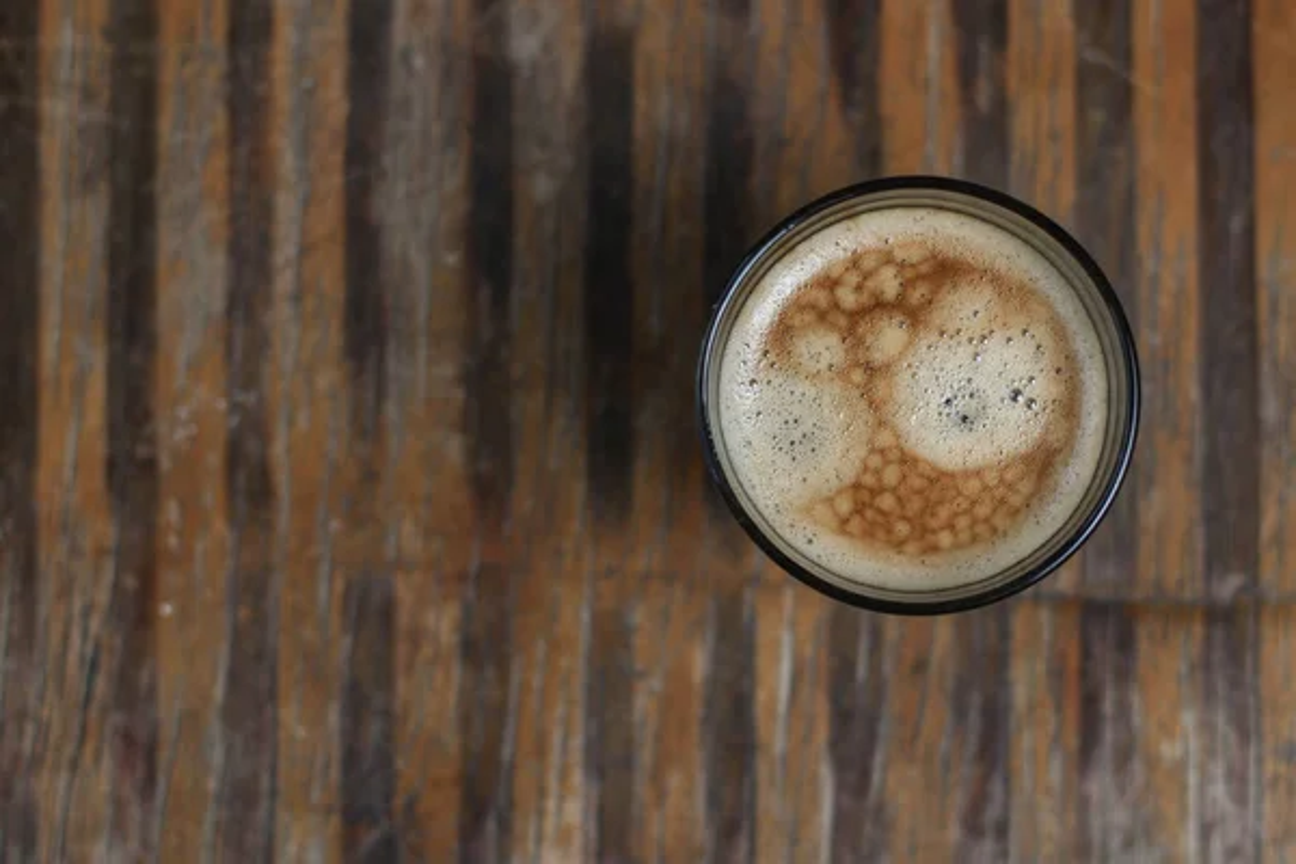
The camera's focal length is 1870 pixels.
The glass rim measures 0.08 m across.
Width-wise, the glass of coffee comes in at 0.08 m.
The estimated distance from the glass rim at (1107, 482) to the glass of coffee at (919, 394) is 0.04 m.
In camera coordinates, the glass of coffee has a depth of 0.35 m.
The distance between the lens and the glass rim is 0.33 m.
